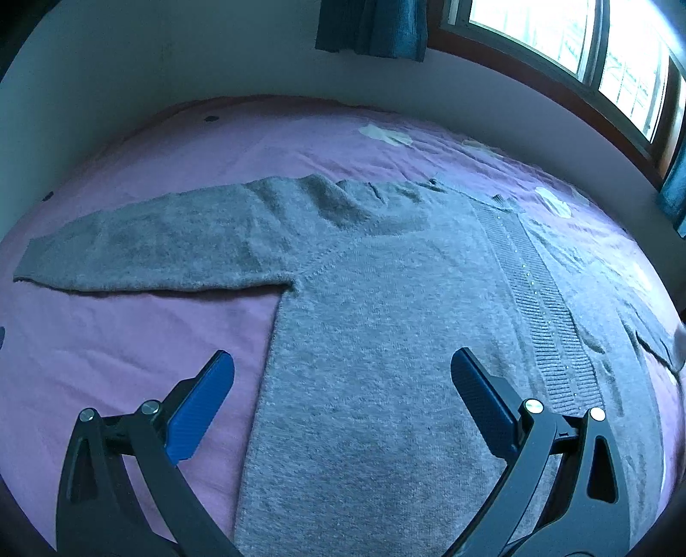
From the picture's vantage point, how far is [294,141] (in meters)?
0.38

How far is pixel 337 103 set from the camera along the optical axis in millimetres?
580

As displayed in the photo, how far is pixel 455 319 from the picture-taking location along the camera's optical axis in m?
0.18

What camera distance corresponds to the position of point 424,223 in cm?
25.9

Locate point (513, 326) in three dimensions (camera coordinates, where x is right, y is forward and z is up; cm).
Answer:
(14.0, 18.1, -4.0)

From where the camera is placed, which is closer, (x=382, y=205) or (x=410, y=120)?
(x=382, y=205)

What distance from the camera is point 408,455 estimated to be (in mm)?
113

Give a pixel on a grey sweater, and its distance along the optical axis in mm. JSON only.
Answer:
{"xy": [385, 343], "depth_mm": 161}

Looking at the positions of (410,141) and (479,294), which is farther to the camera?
(410,141)

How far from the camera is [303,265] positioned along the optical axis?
7.71 inches

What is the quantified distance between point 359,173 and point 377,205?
0.08 m

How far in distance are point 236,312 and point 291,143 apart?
0.31 m

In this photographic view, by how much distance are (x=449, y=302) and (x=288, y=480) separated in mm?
163

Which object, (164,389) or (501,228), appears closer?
(164,389)

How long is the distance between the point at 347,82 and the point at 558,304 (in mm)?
696

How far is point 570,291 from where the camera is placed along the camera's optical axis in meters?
0.23

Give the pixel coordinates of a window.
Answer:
[535, 25]

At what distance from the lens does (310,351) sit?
0.494ft

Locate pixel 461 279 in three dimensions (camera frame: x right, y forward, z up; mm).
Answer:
(102, 211, -1)
